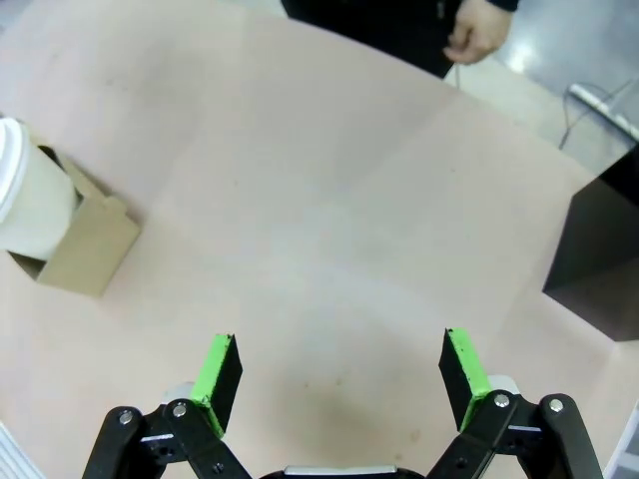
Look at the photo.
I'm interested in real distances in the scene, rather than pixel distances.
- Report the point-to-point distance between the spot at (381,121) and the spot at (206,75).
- 199mm
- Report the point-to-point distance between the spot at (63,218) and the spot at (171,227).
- 108mm
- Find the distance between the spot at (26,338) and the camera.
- 297mm
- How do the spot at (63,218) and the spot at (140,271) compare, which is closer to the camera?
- the spot at (63,218)
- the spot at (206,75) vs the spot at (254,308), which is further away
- the spot at (206,75)
